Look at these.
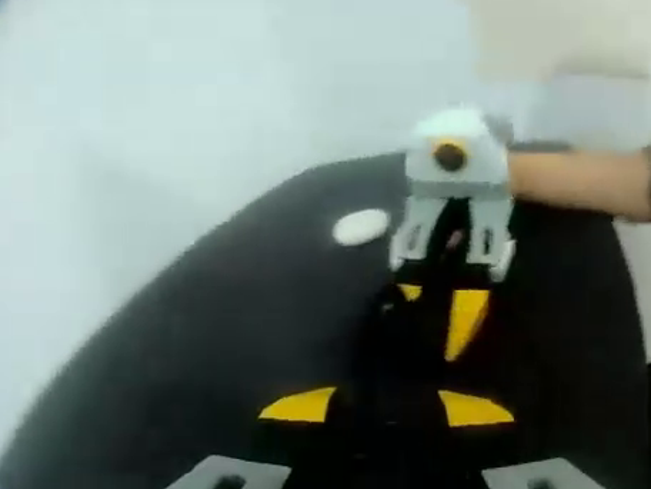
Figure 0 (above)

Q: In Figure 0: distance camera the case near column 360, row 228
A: 13.1 inches
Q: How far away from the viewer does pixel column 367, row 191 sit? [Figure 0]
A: 19.5 inches
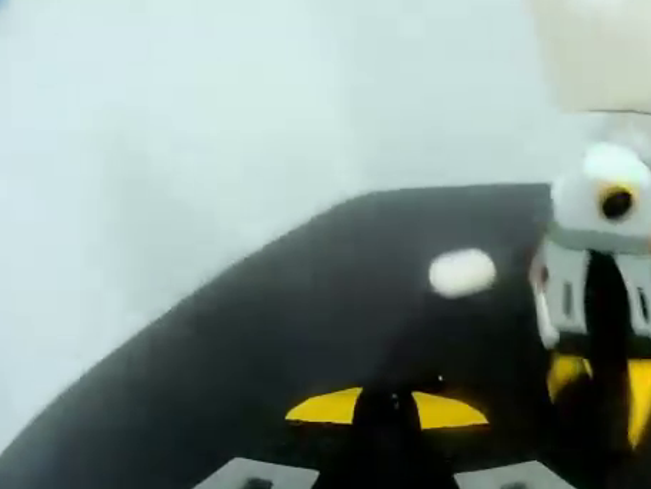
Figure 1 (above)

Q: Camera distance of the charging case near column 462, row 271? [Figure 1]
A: 9.8 inches
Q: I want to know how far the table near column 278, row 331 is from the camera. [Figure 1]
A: 11.8 inches
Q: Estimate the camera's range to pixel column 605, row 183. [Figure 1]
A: 4.4 inches
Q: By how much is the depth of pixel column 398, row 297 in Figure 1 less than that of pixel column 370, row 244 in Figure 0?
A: 1.9 inches
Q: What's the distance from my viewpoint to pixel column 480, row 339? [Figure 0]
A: 6.7 inches
